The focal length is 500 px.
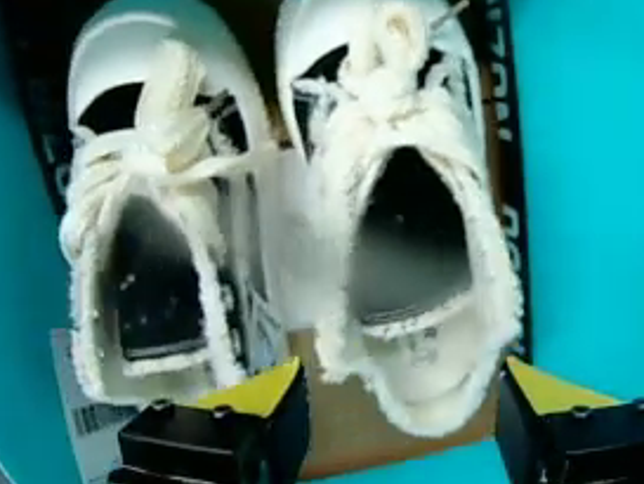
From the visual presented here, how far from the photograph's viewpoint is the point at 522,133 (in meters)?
0.235

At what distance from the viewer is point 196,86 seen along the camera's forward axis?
0.641 feet

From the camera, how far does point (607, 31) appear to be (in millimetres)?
152

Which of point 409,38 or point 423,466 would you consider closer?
point 409,38

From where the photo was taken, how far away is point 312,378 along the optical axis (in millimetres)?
322

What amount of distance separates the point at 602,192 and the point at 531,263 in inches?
3.29

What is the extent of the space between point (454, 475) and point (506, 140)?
238 millimetres

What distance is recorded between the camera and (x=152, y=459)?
8.0cm

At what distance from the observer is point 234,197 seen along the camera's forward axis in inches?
8.80

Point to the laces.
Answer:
(376,76)

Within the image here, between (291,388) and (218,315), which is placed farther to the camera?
(218,315)

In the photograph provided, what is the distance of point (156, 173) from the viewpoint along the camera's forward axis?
18.6 centimetres

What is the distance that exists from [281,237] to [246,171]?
0.174 ft

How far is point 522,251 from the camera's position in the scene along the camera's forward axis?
0.879 feet

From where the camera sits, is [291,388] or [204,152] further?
[204,152]

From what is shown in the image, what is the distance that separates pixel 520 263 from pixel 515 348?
6.7 cm

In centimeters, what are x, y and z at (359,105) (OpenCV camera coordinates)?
(1.4, -5.3, 18.8)

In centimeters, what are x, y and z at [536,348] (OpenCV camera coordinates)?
(12.9, 6.8, 28.2)
